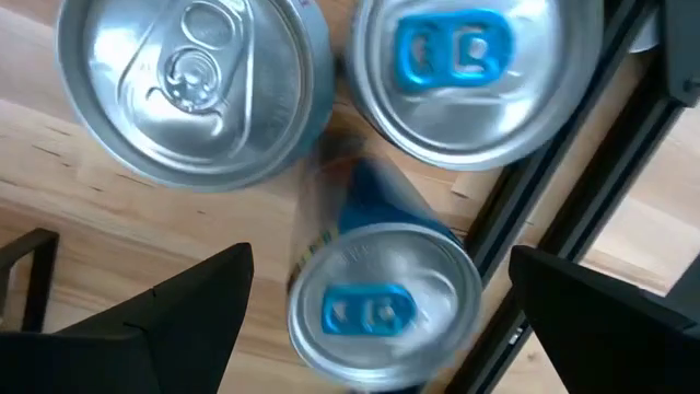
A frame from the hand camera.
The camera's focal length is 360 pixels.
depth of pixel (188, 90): 76 mm
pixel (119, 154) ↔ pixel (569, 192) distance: 256 mm
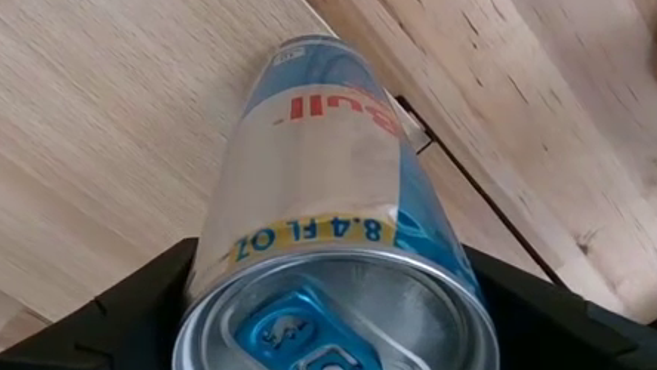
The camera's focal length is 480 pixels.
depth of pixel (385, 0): 225 mm
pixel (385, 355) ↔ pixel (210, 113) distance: 140 mm
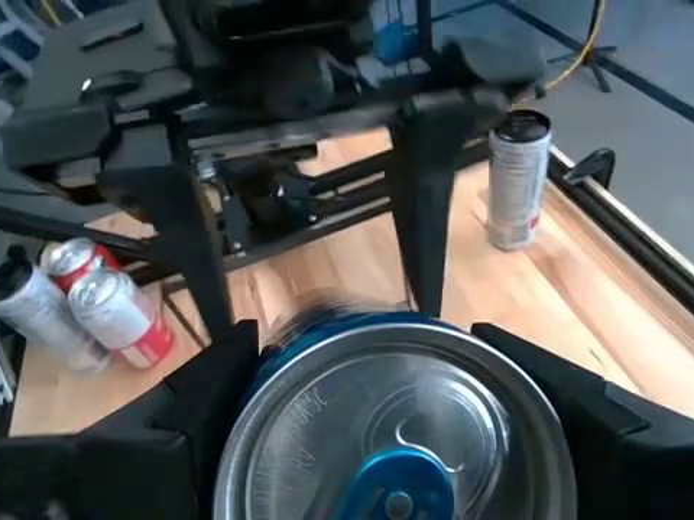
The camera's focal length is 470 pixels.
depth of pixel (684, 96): 2066 mm
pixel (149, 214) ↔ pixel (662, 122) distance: 2366 mm
